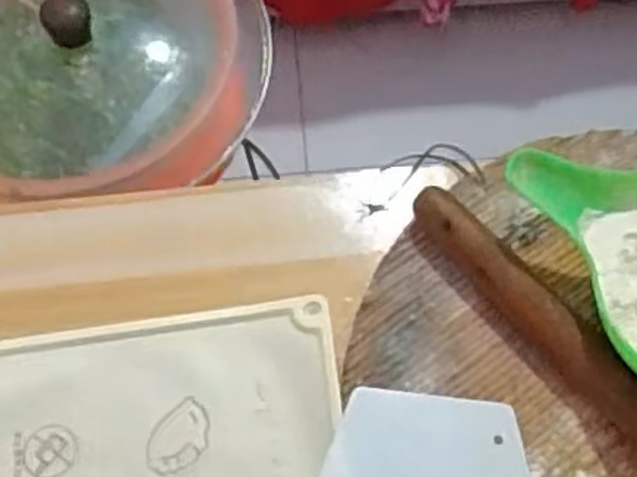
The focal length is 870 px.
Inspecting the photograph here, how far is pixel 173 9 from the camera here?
33.77 inches

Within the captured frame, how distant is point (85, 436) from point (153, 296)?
0.294 ft

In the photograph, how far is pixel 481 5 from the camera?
4.165 ft

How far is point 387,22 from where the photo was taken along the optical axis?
1.272 metres

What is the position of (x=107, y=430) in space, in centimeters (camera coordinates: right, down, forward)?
(-11.9, 10.9, 50.2)

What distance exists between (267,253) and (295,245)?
1.8 centimetres

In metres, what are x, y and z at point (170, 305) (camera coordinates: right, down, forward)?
(-0.089, 0.040, 0.531)

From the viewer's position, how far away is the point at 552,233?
0.534 meters

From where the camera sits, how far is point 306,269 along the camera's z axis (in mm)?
537

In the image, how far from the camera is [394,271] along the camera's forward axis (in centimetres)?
53.1

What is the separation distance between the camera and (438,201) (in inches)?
20.30

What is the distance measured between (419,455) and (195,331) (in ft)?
0.493

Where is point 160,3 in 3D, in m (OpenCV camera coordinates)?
(-0.156, -0.233, 0.862)

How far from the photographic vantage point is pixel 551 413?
0.487m

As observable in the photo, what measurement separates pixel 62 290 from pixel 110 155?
27.6cm

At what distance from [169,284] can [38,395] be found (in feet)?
0.319

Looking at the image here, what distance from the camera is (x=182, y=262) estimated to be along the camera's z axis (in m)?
0.544
